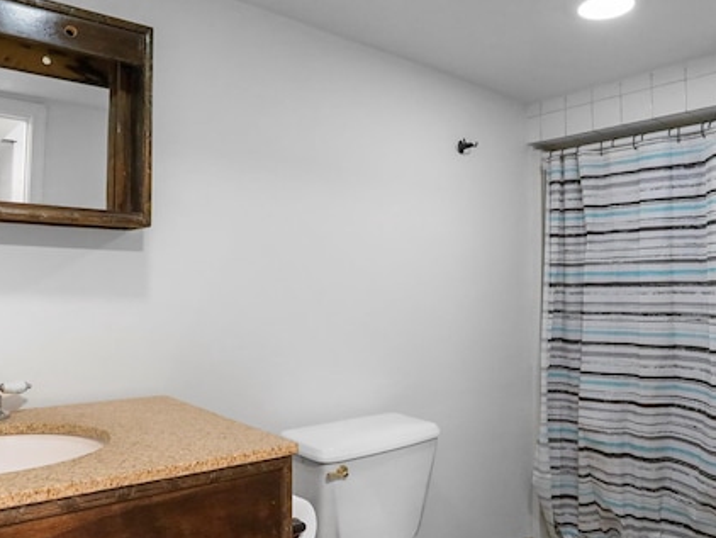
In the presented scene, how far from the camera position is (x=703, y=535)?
7.65ft

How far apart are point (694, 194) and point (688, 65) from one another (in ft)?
1.56

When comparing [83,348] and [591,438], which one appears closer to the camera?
[83,348]

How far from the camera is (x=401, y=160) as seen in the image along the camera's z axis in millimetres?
2356

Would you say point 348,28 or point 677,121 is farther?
point 677,121

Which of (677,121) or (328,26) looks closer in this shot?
(328,26)

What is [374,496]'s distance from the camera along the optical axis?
1856 mm

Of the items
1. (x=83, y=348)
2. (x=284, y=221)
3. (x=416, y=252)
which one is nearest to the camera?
(x=83, y=348)

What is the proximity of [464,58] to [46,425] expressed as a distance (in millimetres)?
1895

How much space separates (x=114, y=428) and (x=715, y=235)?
2145mm

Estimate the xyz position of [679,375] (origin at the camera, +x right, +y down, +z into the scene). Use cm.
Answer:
(122, 41, 242)

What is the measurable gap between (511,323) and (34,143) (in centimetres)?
208

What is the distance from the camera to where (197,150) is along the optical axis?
1.77 metres

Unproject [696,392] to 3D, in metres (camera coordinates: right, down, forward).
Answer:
(1.25, 0.46, 2.36)

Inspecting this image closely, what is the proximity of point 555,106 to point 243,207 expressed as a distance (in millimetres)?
1626

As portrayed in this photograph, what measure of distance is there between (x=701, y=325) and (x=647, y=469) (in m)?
0.60

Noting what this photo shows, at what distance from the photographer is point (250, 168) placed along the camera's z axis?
1.89 metres

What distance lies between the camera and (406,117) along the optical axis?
238 cm

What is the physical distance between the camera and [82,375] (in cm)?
152

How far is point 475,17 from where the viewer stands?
80.1 inches

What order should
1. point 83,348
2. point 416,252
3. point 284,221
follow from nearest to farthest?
1. point 83,348
2. point 284,221
3. point 416,252

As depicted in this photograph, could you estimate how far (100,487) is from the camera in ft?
3.02

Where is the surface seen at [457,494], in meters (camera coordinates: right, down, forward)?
(0.40, 0.93, 2.53)
